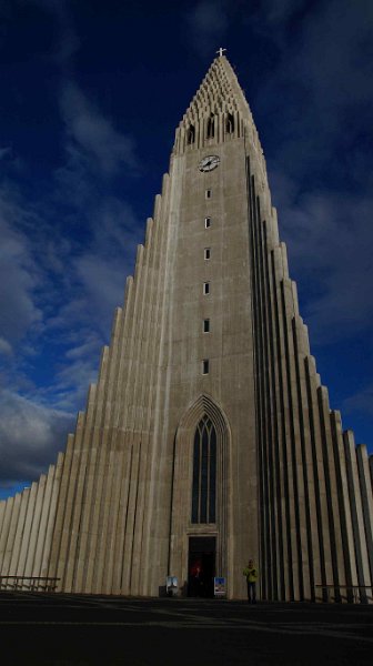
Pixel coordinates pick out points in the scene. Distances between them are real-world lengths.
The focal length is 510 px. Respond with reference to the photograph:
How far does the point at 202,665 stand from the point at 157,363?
2572cm

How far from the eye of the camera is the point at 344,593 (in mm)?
18969

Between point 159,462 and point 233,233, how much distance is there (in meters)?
14.4

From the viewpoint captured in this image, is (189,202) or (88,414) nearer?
(88,414)

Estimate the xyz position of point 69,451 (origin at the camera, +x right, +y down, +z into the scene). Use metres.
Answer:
(-5.92, 5.98, 25.59)

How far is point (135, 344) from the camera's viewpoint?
93.3 ft

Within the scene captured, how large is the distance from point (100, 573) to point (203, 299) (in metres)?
15.4

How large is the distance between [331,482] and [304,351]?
6.12 meters

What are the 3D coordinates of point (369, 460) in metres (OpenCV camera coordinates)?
(7.42, 5.16, 20.56)

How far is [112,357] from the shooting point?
27.6 m

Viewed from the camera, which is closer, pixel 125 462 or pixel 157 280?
pixel 125 462

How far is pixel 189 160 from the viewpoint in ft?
119

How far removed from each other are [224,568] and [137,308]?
574 inches

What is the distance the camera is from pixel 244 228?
3080 cm

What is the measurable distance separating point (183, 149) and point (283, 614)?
33.8m

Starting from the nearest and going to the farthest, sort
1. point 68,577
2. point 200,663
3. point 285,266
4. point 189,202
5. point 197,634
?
point 200,663 < point 197,634 < point 68,577 < point 285,266 < point 189,202

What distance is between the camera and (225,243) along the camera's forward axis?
31.0 metres

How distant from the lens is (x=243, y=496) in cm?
2355

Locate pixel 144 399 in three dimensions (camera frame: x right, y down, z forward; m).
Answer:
(-2.24, 3.55, 27.20)

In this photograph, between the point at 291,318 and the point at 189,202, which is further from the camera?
the point at 189,202

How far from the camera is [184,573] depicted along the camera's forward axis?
23.5 metres

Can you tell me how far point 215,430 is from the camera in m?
25.9

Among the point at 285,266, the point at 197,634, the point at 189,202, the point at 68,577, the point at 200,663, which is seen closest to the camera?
the point at 200,663
